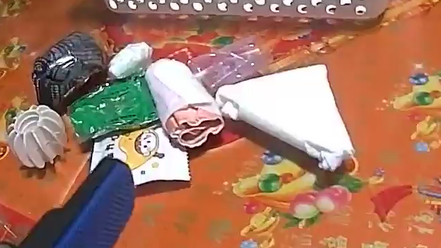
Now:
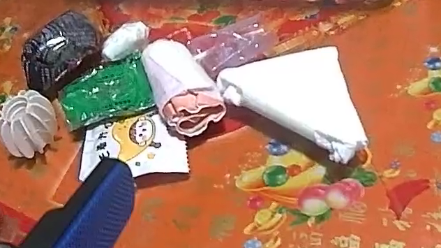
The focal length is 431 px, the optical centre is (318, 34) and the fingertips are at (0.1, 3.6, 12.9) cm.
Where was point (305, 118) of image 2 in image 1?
[296, 130]
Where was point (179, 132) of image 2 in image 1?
[181, 143]
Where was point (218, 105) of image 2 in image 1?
[216, 118]
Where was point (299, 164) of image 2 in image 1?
[292, 172]
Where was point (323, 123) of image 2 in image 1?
[313, 134]
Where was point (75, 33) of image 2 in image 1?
[82, 52]
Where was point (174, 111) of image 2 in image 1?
[176, 124]
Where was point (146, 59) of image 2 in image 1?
[150, 76]
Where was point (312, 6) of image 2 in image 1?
[305, 27]
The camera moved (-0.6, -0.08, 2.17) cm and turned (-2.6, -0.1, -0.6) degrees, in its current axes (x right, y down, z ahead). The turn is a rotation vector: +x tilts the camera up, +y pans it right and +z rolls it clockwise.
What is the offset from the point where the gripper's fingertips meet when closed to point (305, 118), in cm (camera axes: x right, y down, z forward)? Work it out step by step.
Same point in image 1: (296, 130)
Lens distortion: small
Corrected for the turn = (296, 130) rotated by (2.6, 0.1, 0.6) degrees = (296, 109)
Disparity in x = 296 - 305 = -9 px, too small to triangulate
Depth by eye ~ 22.9 cm
Right of the camera = (x - centre x) * depth / focal length = (305 - 318) * 22.9 / 431 = -0.7 cm
Down from the camera = (y - centre y) * depth / focal length = (118 - 34) * 22.9 / 431 = 4.5 cm
From the fingertips = (right, down, depth) - fingertips = (-0.7, 4.5, 22.9) - (0.1, 3.6, 12.9) = (-0.8, 0.9, 10.0) cm
Would closing now pinch that exact spot? no
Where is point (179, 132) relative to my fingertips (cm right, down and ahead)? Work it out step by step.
Same point in image 1: (181, 143)
Lens distortion: too large to triangulate
Depth by eye ~ 23.2 cm
Right of the camera ~ -7.9 cm
Down from the camera ~ 5.6 cm
From the fingertips = (right, down, depth) - fingertips = (-7.9, 5.6, 23.2) - (0.1, 3.6, 12.9) = (-8.0, 2.0, 10.3) cm
Would closing now pinch that exact spot? no
